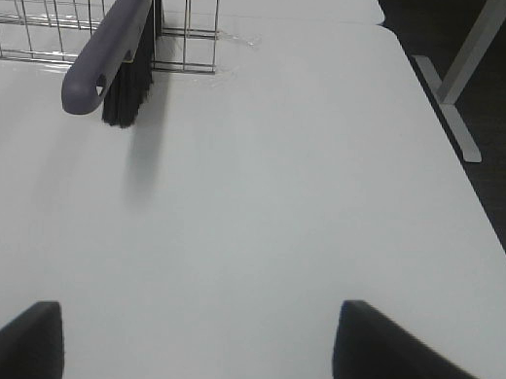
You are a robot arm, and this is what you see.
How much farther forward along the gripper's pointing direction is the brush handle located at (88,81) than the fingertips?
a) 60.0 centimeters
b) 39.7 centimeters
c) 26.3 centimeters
c) 26.3 centimeters
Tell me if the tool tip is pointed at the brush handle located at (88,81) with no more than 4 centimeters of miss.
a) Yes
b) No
b) No
